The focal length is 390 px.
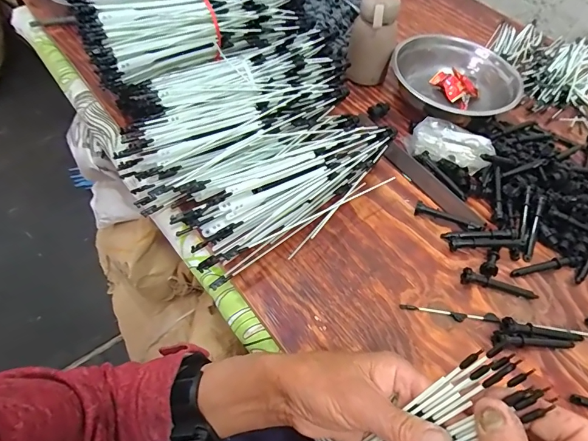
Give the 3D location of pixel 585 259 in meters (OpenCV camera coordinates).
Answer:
(0.395, 0.053, 0.534)

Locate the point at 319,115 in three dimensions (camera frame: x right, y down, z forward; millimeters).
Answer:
(38, -156, 585)

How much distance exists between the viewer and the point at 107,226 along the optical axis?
41.34 inches

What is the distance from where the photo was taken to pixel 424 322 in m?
0.474

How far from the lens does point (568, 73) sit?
791mm

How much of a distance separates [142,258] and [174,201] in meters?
0.335

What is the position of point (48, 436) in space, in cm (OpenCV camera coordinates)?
(-17.3, 15.2, 27.7)

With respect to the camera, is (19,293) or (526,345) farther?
(19,293)

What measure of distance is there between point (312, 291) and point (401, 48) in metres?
0.504

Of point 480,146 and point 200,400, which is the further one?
point 480,146

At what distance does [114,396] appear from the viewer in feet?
1.146

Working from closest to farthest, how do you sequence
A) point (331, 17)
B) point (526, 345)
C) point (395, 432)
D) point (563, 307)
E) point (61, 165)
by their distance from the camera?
point (395, 432)
point (526, 345)
point (563, 307)
point (331, 17)
point (61, 165)

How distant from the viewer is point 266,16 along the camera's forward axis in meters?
0.587

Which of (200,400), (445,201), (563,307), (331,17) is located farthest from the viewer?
(331,17)

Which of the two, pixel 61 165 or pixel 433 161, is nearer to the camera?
pixel 433 161

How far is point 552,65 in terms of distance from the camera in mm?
793

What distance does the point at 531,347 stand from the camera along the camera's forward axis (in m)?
0.464

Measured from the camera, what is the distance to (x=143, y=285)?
2.845 ft

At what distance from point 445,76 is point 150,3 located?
53.3 centimetres

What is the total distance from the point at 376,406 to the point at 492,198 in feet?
1.455

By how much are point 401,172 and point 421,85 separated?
9.93 inches

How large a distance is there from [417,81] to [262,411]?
26.54 inches

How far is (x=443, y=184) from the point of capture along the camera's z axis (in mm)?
598
